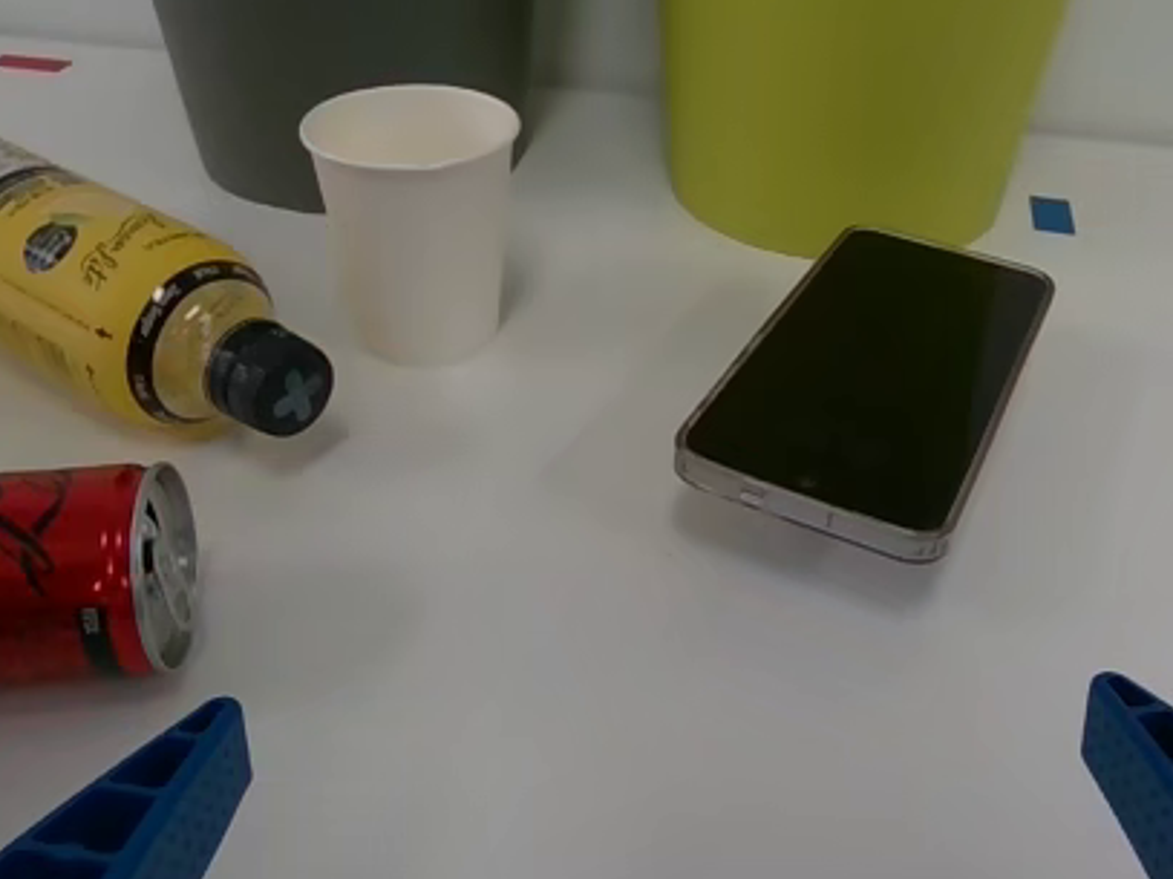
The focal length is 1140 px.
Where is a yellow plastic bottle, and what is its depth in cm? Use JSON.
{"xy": [116, 304], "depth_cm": 33.3}
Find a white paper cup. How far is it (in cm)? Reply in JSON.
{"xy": [413, 206], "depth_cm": 36.1}
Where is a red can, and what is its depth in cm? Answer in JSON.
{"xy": [79, 572], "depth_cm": 25.8}
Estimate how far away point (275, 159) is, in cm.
49.3
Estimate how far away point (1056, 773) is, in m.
0.27
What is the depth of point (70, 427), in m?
0.37
